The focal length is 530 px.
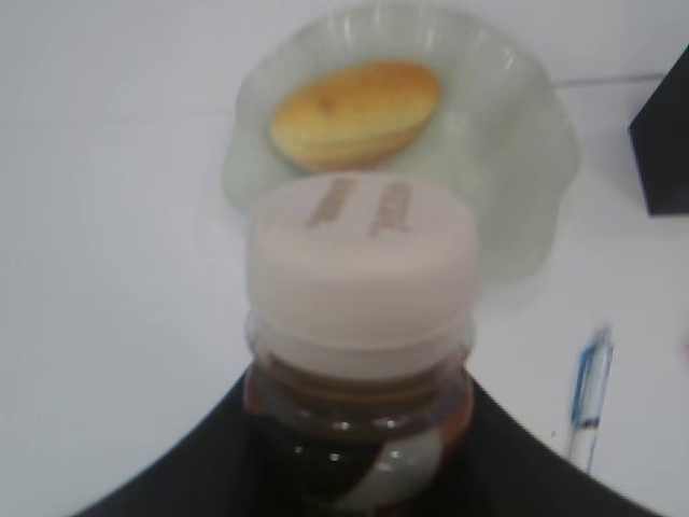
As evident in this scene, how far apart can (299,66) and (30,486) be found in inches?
12.10

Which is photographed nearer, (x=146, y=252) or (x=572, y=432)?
(x=572, y=432)

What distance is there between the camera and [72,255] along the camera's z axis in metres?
0.368

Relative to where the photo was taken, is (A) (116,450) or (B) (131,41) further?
(B) (131,41)

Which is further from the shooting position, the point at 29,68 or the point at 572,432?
the point at 29,68

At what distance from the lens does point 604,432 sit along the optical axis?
0.309 meters

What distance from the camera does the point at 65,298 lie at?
35.7 cm

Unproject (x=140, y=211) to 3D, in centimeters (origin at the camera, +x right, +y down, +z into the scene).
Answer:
(-14.6, -2.1, 37.9)

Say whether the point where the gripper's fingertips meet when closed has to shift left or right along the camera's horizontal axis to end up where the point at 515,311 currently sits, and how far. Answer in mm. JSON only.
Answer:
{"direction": "right", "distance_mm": 106}

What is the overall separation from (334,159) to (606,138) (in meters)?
0.201

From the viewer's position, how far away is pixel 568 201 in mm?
366

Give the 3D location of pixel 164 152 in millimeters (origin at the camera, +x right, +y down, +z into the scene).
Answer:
(-135, -66, 397)

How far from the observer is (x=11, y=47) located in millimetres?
441

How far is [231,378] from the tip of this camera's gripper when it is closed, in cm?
23.0

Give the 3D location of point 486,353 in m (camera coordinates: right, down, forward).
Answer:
(0.087, 0.070, 0.329)

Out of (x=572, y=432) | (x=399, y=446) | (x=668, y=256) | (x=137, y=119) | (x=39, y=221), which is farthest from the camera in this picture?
(x=137, y=119)

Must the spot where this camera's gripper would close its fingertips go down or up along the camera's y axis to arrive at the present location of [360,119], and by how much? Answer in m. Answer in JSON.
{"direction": "up", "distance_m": 0.107}

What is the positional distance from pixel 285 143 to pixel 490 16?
22.1cm

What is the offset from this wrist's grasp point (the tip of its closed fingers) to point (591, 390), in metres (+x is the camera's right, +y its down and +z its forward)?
(0.141, 0.055, 0.190)

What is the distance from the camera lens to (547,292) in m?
0.343

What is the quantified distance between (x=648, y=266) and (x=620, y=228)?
30 mm

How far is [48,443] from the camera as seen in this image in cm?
32.2

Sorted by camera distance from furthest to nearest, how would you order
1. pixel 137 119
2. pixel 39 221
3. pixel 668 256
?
pixel 137 119, pixel 39 221, pixel 668 256

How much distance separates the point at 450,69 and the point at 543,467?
0.341 metres

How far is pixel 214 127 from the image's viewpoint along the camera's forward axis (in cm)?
40.3

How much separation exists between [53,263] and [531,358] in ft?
1.057

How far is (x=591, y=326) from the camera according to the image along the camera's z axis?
0.333 m
